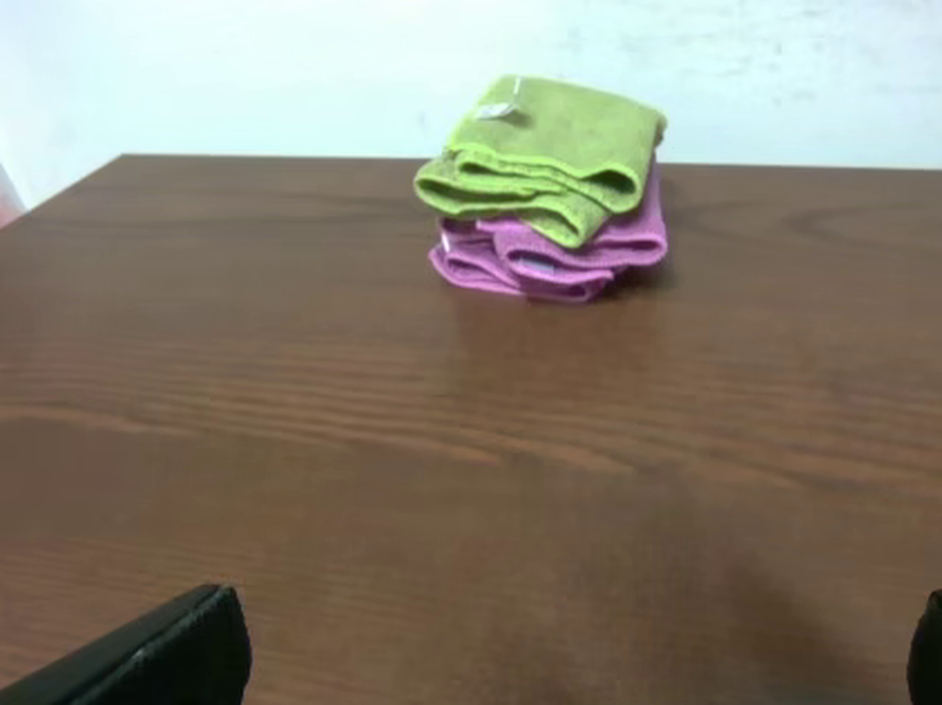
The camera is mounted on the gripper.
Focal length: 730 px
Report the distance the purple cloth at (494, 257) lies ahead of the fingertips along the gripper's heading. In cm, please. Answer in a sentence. The axial distance from the jaws to the purple cloth at (494, 257) is 34.3 cm.
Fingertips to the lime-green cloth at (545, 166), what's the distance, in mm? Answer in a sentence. From the fingertips, the distance to the lime-green cloth at (545, 166) comes to 328 mm.
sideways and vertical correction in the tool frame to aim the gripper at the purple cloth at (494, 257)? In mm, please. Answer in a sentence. The sideways and vertical offset from the gripper's axis to the purple cloth at (494, 257) is 47 mm to the left and 57 mm down.
